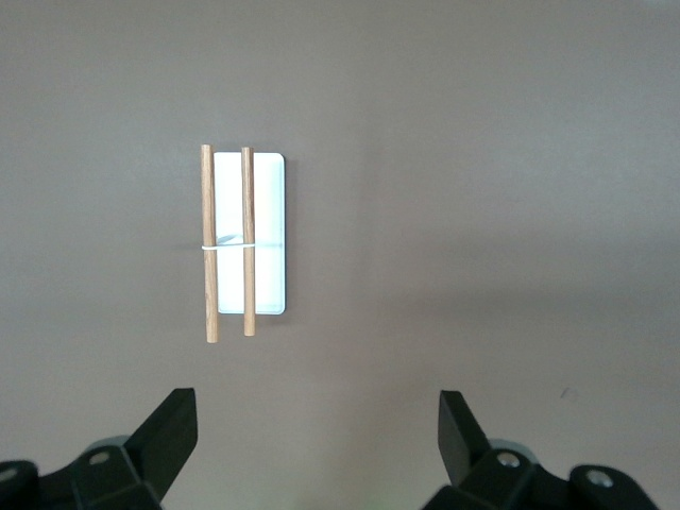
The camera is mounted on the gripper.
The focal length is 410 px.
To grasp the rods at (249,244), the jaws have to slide left.
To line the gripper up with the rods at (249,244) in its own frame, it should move 0.112 meters to the left and 0.049 meters up.
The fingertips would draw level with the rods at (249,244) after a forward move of 0.373 meters.
